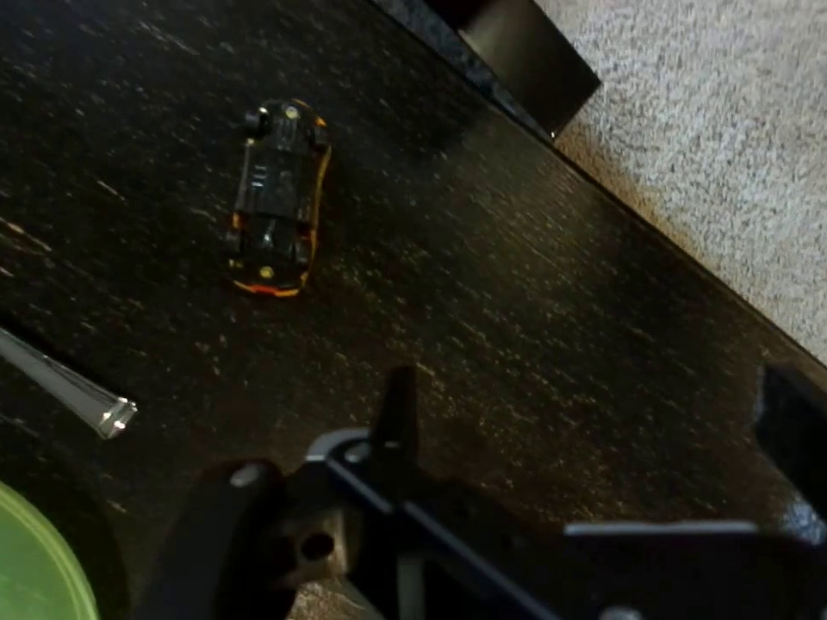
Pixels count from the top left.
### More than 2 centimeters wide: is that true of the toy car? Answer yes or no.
yes

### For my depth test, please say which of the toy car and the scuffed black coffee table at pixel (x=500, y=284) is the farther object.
the scuffed black coffee table

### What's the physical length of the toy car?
7.5 centimeters

